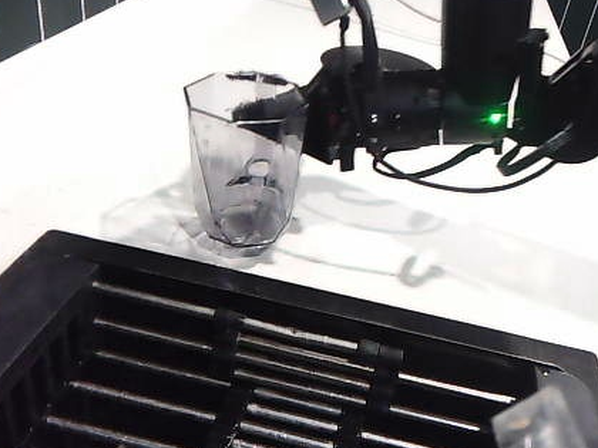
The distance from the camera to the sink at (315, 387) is 44.9 cm.
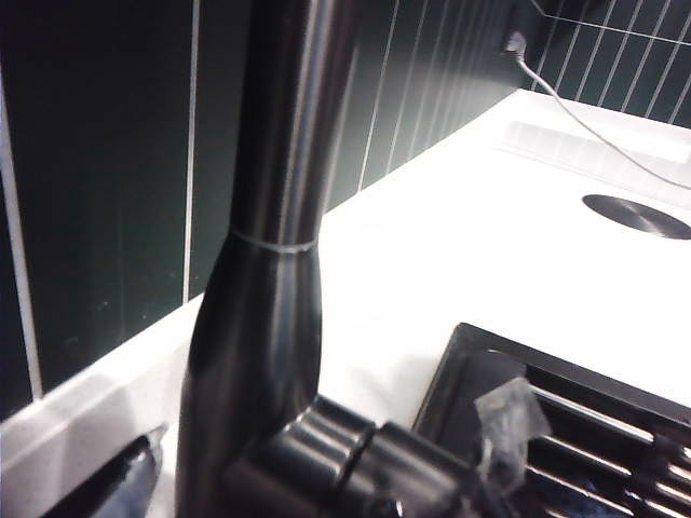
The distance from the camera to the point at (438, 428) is 26.7 cm.
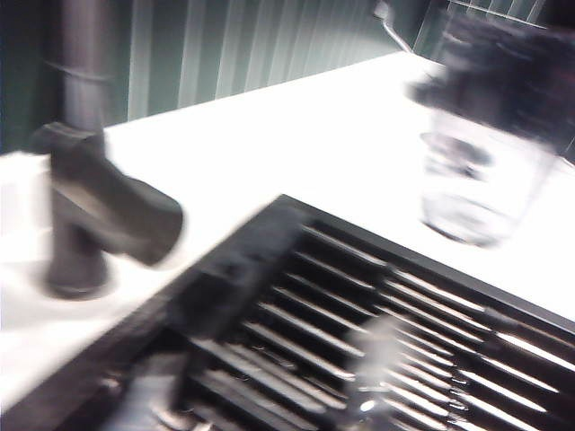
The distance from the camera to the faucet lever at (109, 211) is 21.2 cm.
